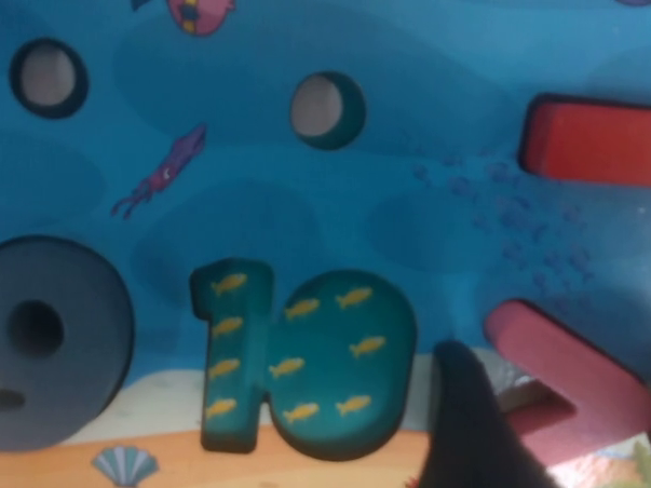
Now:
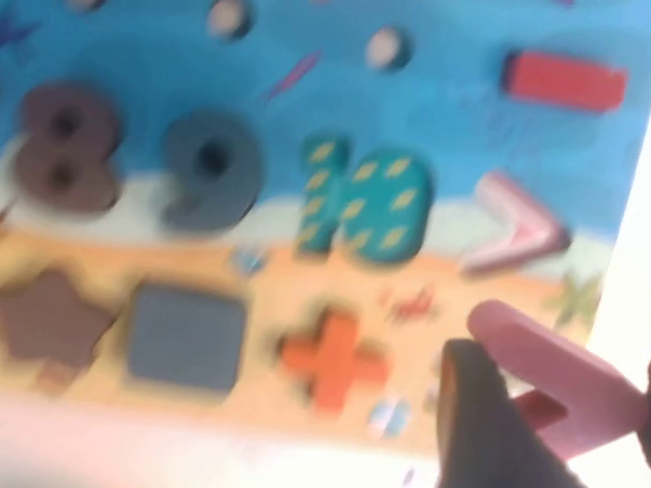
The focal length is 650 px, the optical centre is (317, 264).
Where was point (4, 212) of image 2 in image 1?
out of view
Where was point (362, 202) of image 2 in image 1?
[299, 361]
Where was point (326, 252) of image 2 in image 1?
[251, 435]
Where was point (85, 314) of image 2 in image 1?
out of view
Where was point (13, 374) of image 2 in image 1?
out of view
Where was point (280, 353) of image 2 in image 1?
out of view
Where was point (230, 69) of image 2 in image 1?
[55, 169]
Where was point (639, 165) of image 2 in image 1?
out of view
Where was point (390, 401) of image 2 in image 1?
out of view
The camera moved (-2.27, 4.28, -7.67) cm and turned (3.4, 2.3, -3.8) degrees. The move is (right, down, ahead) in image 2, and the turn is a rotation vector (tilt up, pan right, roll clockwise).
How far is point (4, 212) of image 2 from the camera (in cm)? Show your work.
Same point in image 1: out of view, so can't triangulate
Depth by eye ~ 19.2 cm
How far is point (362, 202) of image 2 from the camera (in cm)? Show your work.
Same point in image 1: (299, 361)
Lens distortion: small
Without the rotation = (299, 361) rotated by (-3.4, -2.3, 3.8) degrees = (265, 399)
Disparity in y = 399 - 202 = 197 px
Pixels from centre = 399 - 264 = 135 px
Depth = (focal length * move down - pixels from centre * move ahead) / disparity = (650 * 4.28 - 135 * (-7.67)) / 197 = (2782 - (-1035.45)) / 197 = 3817.45 / 197 = 19.4 cm
